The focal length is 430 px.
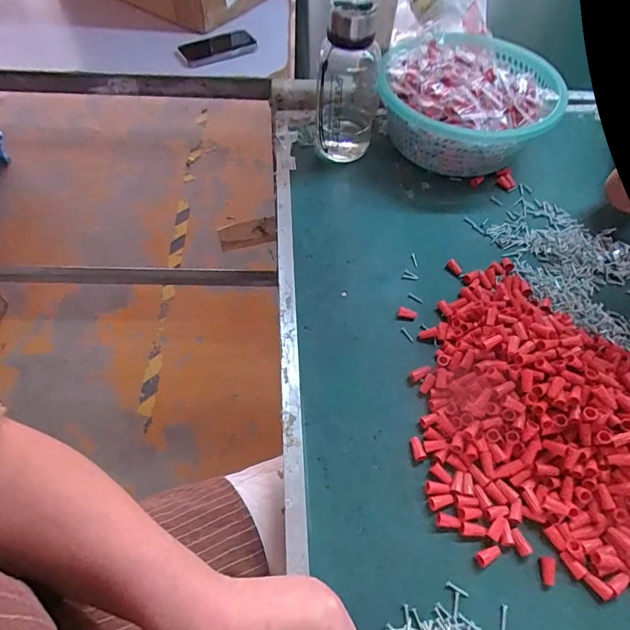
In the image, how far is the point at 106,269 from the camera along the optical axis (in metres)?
1.312

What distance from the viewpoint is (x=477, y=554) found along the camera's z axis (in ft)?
1.281

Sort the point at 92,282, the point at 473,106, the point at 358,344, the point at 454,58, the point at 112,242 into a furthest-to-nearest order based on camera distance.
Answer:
the point at 112,242, the point at 92,282, the point at 454,58, the point at 473,106, the point at 358,344

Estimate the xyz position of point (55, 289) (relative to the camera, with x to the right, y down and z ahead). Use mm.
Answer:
(-805, -78, 1323)

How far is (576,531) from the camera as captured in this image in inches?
15.79

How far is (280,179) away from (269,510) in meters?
0.474

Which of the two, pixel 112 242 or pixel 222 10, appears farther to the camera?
pixel 112 242

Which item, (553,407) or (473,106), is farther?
(473,106)

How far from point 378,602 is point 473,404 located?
204 millimetres

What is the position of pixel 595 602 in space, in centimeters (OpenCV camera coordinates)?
(24.7, 25.3, 37.6)

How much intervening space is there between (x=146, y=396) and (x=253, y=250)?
544mm

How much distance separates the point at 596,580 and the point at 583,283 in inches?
13.77

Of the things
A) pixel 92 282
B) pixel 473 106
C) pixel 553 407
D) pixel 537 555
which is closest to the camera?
pixel 537 555

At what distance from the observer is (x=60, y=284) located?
1.315 meters

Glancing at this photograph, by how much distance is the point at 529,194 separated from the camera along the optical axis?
0.664 meters

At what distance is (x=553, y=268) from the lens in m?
0.576

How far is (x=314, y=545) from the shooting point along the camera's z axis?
392 millimetres

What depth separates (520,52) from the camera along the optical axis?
724 mm

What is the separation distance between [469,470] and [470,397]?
0.073 metres

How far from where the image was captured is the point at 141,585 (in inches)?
9.69

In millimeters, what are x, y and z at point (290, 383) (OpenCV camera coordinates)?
(-28, 78, 484)

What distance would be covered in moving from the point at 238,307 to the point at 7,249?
35.34 inches
